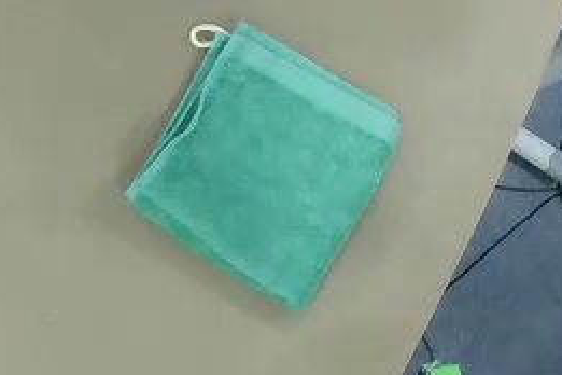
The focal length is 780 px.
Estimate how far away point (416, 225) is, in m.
0.648
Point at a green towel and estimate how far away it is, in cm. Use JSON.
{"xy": [265, 169], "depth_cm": 60.8}
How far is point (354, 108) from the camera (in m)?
0.623
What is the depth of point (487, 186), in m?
0.662
